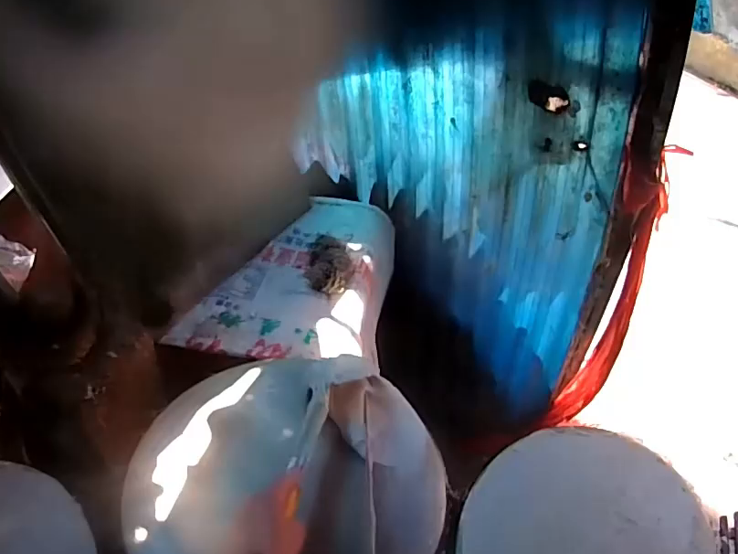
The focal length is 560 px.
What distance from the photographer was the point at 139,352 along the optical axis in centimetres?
81.9

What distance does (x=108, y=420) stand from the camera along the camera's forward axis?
78.4 centimetres

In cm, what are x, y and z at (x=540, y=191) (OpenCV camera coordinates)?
(32.5, -17.0, 102.2)

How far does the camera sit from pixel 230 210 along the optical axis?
100.9 centimetres

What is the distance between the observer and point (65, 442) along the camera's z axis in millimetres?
828

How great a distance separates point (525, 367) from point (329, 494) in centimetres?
88.4

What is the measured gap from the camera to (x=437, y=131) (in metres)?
1.03

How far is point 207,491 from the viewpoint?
1.889ft

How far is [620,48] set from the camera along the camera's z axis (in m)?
0.81

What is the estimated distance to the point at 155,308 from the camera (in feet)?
2.98

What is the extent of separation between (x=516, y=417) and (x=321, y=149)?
85.0 centimetres

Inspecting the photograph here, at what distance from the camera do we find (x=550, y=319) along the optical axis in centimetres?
121.8

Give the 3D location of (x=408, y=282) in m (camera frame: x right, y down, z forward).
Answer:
(0.090, 0.012, 1.296)

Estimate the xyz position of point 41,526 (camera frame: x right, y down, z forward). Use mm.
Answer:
(-378, 280, 524)

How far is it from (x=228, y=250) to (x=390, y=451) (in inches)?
21.93

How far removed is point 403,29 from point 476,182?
1.044 feet
